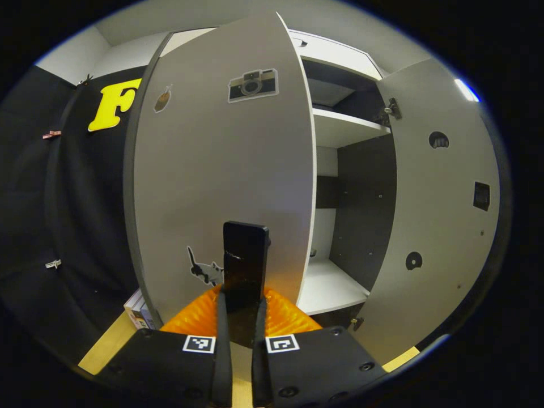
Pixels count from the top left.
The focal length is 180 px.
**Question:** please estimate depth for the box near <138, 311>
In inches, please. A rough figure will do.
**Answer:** 13 inches.

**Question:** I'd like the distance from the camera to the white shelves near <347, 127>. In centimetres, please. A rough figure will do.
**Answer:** 35 centimetres.

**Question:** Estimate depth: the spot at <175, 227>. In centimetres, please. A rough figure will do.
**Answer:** 19 centimetres.

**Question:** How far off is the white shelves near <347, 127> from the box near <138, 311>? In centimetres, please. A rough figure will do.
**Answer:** 76 centimetres.

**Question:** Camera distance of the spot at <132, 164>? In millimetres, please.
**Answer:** 205 millimetres.

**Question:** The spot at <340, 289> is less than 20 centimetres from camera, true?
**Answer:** No.

